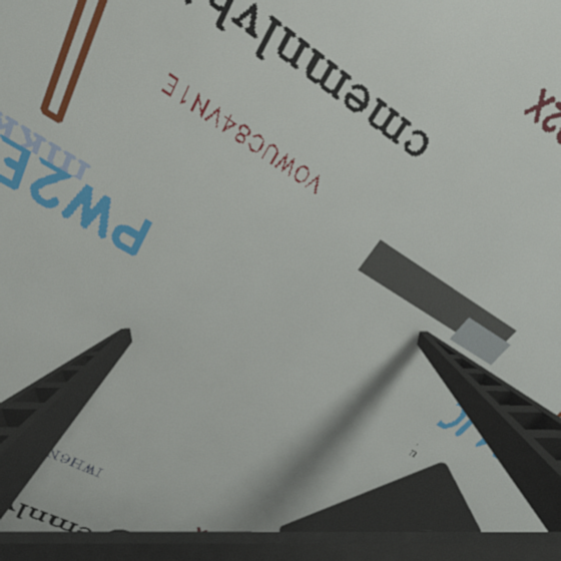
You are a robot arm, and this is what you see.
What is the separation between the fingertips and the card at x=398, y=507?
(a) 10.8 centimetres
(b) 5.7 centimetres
a
